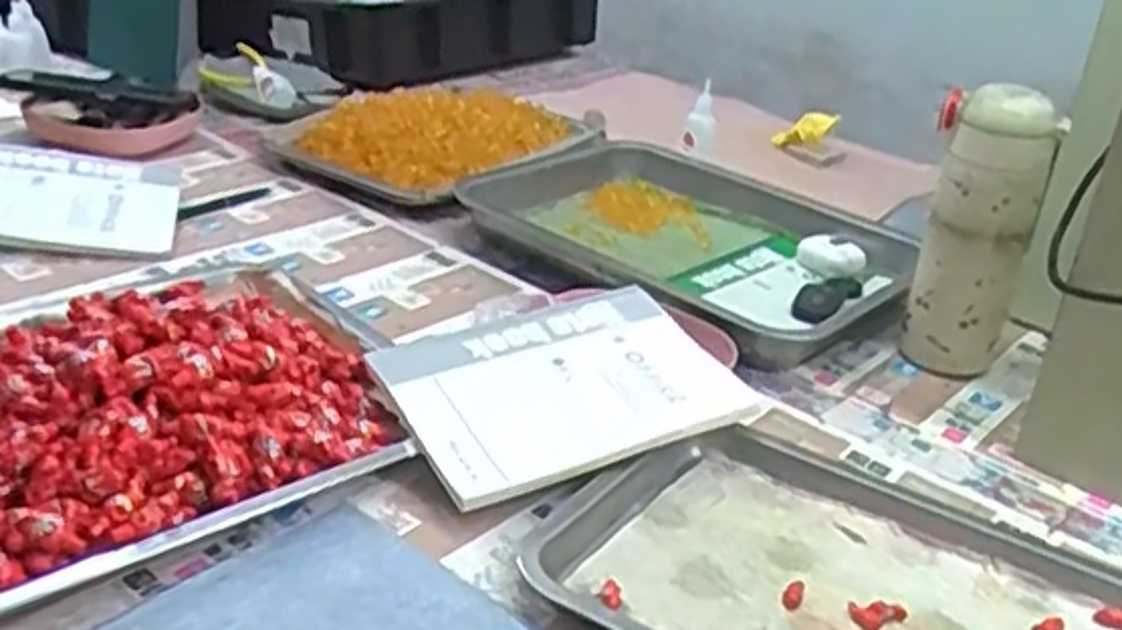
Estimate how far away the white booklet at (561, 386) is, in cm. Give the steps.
Opposite edges: (366, 357), (758, 406)
Actual size ~ 24.1 cm
Size in pixels = sqrt((758 - 366)**2 + (406 - 357)**2) = 395 px
Focal length ~ 1130 px
Depth = focal length * actual size / size in pixels = 1130 * 24.1 / 395 = 68.9 cm
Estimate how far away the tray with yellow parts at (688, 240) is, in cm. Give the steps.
Opposite edges: (465, 180), (868, 325)
Actual size ~ 37.1 cm
Size in pixels = sqrt((868 - 465)**2 + (325 - 180)**2) = 428 px
Depth = focal length * actual size / size in pixels = 1130 * 37.1 / 428 = 98.0 cm
